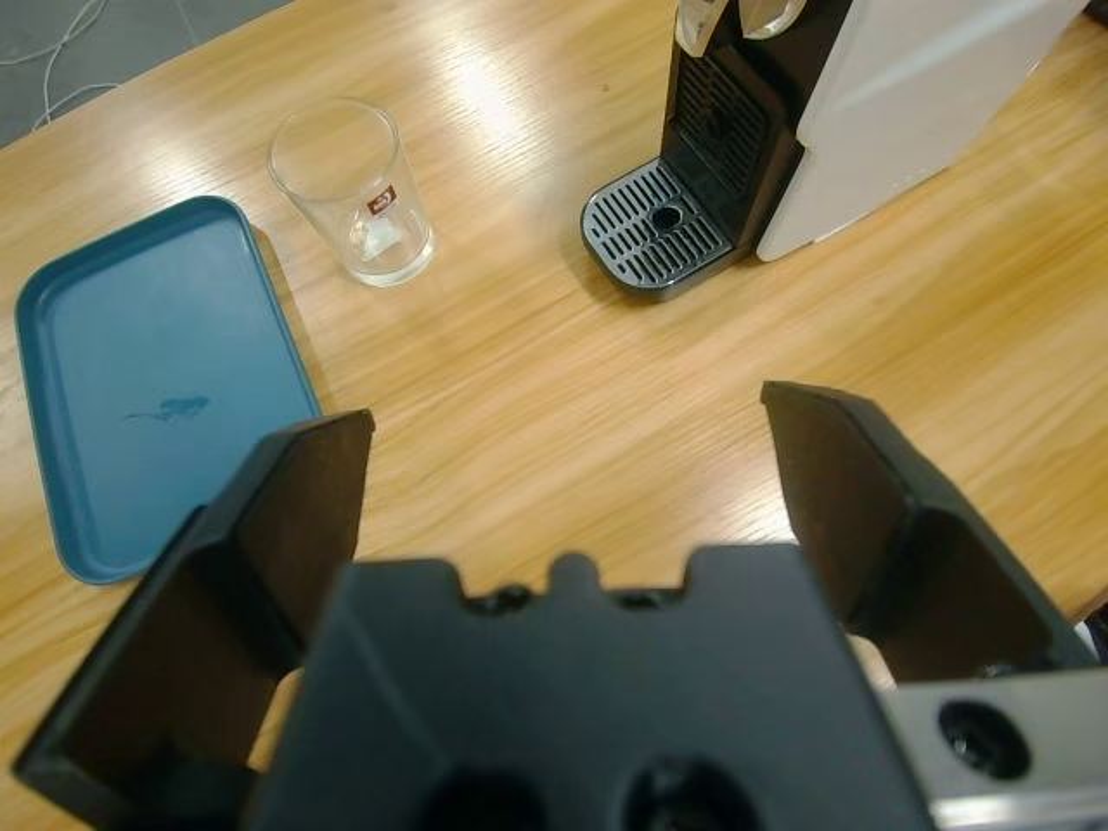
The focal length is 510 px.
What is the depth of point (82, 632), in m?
0.296
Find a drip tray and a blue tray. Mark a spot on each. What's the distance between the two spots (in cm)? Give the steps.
Drip tray: at (648, 232), depth ≈ 32.9 cm
Blue tray: at (163, 364), depth ≈ 34.0 cm
Gap across the image ≈ 33.1 cm
Depth gap = 34.0 - 32.9 = 1.1 cm
Distance = sqrt(gap across the image^2 + depth gap^2) = sqrt(33.1^2 + 1.1^2) = 33.1 cm
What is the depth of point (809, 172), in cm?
26.1
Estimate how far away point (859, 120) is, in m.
0.241
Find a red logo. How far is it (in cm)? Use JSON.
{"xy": [386, 198], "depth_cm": 28.4}
